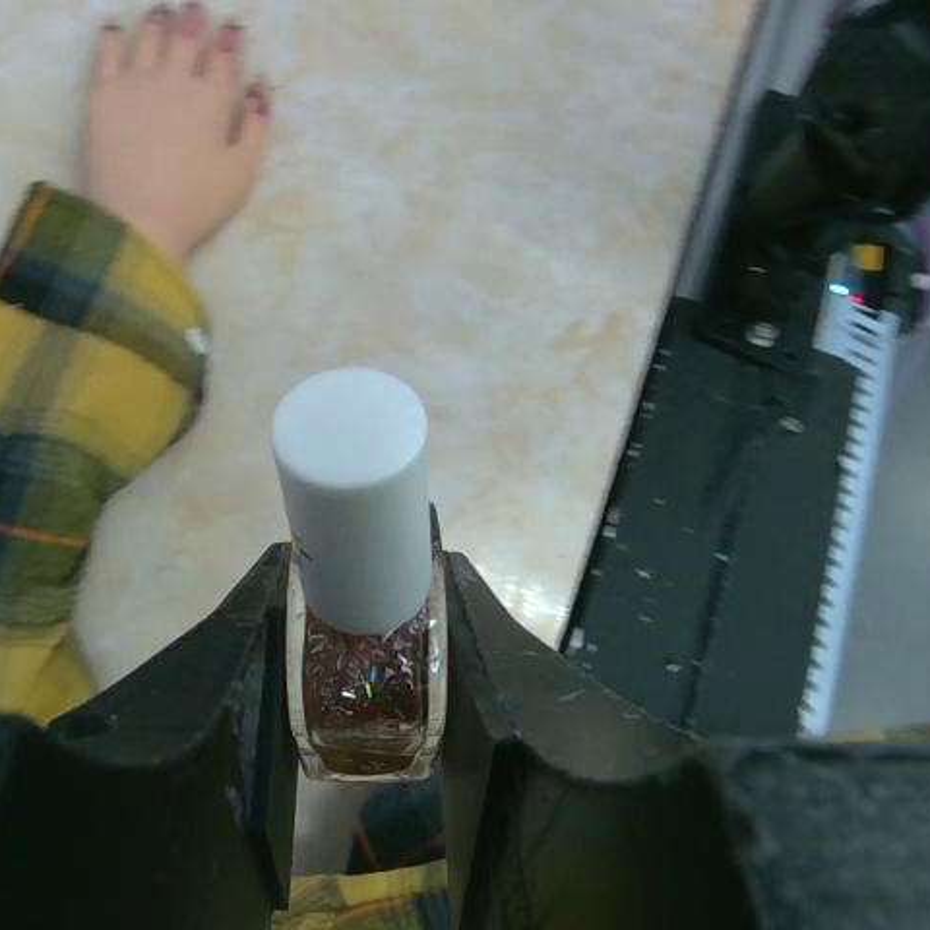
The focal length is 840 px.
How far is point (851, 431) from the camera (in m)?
0.45
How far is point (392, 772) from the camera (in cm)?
11.4
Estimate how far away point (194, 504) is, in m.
0.38
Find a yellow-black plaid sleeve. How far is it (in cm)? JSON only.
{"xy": [64, 396], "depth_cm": 32.1}
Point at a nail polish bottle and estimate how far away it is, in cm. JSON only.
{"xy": [367, 640], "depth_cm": 10.5}
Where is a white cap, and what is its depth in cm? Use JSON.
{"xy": [349, 417], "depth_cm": 8.2}
